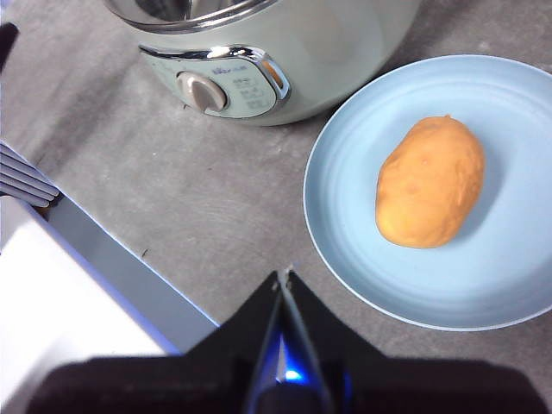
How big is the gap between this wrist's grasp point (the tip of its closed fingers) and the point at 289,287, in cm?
1.8

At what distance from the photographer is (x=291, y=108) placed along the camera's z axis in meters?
0.309

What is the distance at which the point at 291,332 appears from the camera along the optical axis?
0.341ft

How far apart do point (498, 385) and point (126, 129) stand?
449 mm

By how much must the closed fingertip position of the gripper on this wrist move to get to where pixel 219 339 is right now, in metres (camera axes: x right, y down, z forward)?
(-0.014, 0.003, -0.048)

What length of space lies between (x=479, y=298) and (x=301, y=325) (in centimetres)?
20.1

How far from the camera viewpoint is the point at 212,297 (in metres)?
0.328

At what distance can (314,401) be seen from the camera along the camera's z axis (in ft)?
0.238

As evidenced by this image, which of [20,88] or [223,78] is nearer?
[223,78]

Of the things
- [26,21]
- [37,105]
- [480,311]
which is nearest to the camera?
[480,311]

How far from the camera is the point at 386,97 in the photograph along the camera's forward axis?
31.5 cm

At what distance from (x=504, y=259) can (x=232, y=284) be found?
20.2 cm

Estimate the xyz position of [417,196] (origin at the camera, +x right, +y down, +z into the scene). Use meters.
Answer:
(0.081, -0.006, 0.235)

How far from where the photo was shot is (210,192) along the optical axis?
1.201 feet

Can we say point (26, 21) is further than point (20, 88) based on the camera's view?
Yes

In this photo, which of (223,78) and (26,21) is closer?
(223,78)

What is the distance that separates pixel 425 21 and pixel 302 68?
5.78 inches

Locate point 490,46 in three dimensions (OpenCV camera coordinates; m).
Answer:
(0.166, -0.128, 0.313)

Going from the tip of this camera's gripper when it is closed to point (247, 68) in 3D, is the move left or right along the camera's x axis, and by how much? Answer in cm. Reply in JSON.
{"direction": "left", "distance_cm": 2.4}

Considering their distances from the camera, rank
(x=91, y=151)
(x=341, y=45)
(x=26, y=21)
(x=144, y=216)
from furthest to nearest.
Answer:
(x=26, y=21) > (x=91, y=151) > (x=144, y=216) > (x=341, y=45)

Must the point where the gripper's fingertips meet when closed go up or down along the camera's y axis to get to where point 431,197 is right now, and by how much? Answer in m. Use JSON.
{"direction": "up", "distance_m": 0.031}

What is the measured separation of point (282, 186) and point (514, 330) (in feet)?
0.648

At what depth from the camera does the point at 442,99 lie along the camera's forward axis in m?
0.307

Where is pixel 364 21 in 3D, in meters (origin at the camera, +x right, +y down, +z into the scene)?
(0.056, -0.127, 0.269)

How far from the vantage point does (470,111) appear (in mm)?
296

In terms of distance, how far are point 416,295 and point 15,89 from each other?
1.955 ft

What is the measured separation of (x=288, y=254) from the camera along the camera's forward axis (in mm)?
316
